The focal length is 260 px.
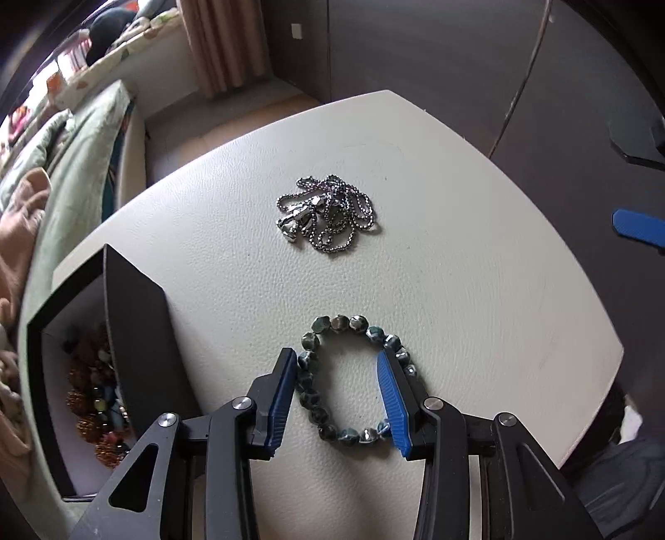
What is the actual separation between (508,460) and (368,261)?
0.121 m

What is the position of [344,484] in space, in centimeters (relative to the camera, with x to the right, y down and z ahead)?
(0.5, 9.7, 9.9)

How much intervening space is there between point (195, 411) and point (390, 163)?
8.26 inches

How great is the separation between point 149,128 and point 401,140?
65.21 inches

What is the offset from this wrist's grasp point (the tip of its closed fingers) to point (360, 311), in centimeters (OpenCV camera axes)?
(1.4, -2.3, 0.4)

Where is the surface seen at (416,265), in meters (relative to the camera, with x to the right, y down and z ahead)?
(0.048, -0.014, 0.143)

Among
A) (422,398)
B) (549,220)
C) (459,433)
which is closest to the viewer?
(459,433)

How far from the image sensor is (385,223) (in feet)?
0.508

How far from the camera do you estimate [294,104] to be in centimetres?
97.4

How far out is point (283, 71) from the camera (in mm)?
1042

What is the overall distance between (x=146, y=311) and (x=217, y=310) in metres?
0.043

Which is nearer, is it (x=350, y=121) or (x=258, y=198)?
(x=258, y=198)

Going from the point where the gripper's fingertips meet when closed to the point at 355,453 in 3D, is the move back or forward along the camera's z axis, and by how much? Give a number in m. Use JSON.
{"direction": "back", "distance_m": 0.024}

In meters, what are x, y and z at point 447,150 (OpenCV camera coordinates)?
(0.096, -0.118, 0.180)

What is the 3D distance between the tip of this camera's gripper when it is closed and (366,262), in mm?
55

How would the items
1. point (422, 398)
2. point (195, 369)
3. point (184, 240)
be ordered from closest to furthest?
1. point (422, 398)
2. point (195, 369)
3. point (184, 240)

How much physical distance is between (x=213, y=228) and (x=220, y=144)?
995mm

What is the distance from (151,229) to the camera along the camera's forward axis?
0.529 ft

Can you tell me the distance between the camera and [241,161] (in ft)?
0.601

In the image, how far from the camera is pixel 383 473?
0.331 ft

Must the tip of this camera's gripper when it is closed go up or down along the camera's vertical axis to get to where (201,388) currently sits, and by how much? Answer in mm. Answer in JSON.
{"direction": "down", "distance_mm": 20}

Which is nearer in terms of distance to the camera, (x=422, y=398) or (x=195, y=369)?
(x=422, y=398)

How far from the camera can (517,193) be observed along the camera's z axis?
0.529 ft

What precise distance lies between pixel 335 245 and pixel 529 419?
0.526ft

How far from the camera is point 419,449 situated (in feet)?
0.212

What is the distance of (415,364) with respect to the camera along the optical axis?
0.402ft

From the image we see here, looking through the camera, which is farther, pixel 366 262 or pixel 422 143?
pixel 422 143
